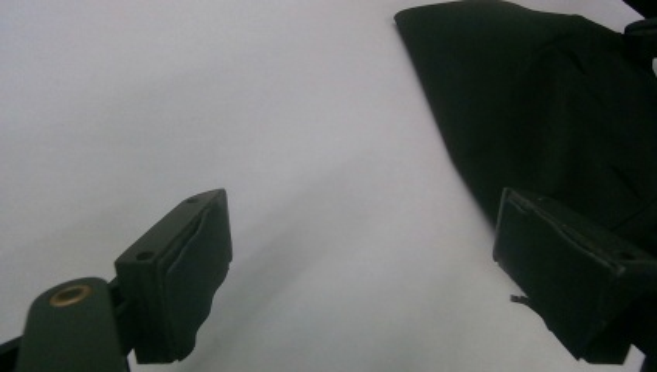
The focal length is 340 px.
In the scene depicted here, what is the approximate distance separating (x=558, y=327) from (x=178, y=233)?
0.286ft

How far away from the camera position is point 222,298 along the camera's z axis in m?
0.130

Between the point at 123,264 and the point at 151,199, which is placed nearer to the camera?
the point at 123,264

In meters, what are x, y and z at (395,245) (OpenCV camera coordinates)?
(0.032, 0.028, 0.162)

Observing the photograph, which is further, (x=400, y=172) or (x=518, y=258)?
(x=400, y=172)

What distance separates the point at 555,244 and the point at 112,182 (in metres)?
0.155

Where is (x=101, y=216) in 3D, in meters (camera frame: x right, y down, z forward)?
(-0.089, 0.012, 0.131)

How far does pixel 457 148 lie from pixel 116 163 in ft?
0.580

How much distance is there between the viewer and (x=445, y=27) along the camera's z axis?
240mm

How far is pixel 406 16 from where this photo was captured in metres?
0.240

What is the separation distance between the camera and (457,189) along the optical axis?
0.617ft

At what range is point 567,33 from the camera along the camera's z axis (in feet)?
0.929

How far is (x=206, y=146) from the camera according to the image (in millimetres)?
157

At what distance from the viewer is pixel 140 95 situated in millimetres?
160

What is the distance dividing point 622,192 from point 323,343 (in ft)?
0.727

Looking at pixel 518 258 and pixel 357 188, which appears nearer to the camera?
pixel 518 258

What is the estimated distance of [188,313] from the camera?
7.4cm
